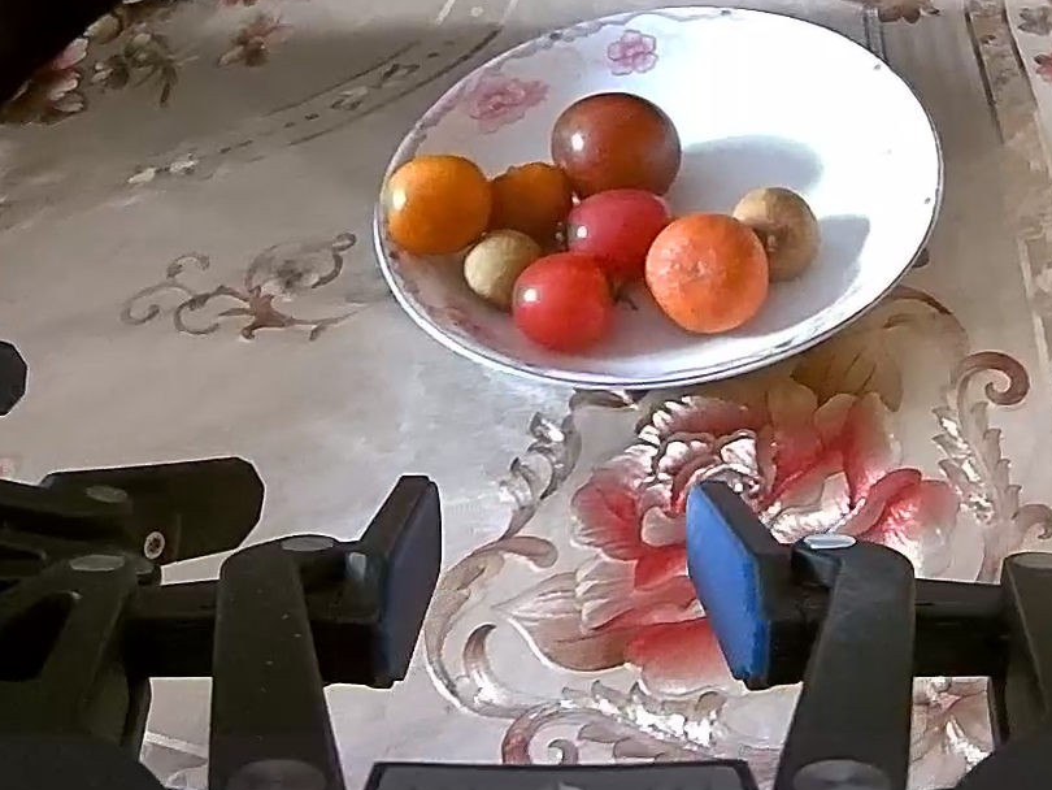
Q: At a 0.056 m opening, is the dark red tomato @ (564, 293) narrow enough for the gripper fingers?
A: yep
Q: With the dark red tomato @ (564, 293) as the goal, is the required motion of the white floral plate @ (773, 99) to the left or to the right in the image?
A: left
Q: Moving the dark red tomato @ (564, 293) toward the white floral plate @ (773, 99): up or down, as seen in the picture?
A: up
